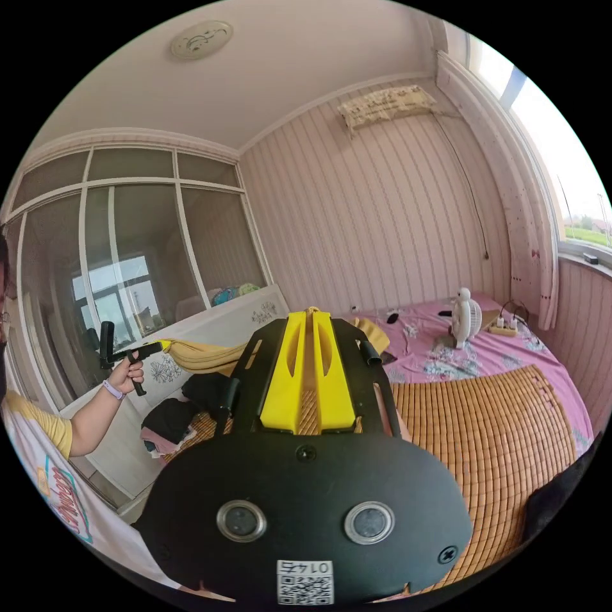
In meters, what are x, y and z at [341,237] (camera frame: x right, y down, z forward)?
(0.359, -0.690, 1.716)

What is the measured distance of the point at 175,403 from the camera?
2.568ft

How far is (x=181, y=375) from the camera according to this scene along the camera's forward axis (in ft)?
3.512

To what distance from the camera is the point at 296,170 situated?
165.2 cm

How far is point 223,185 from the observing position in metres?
1.693

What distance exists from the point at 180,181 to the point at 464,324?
252.3cm

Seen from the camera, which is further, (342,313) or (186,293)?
(342,313)

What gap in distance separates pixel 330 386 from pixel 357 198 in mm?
1859

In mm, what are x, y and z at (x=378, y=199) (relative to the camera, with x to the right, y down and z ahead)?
(672, -996, 1434)

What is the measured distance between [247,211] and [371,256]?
156.0 cm

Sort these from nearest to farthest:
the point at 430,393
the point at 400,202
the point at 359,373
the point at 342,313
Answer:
1. the point at 359,373
2. the point at 430,393
3. the point at 400,202
4. the point at 342,313

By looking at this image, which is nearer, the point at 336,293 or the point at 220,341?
the point at 220,341

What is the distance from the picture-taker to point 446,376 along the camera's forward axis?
25.67 inches

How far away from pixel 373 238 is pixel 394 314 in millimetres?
748

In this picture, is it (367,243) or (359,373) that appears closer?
(359,373)

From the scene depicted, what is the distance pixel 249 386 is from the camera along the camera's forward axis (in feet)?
0.225

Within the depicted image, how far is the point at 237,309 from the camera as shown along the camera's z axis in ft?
5.288

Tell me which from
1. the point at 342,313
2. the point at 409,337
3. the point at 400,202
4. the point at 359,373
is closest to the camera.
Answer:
the point at 359,373

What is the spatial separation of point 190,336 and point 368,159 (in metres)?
2.207

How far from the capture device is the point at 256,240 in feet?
6.788

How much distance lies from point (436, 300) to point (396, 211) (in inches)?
35.82

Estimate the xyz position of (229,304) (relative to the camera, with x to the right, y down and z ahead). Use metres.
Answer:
(-0.699, -0.019, 1.562)

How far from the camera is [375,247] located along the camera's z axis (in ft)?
5.249
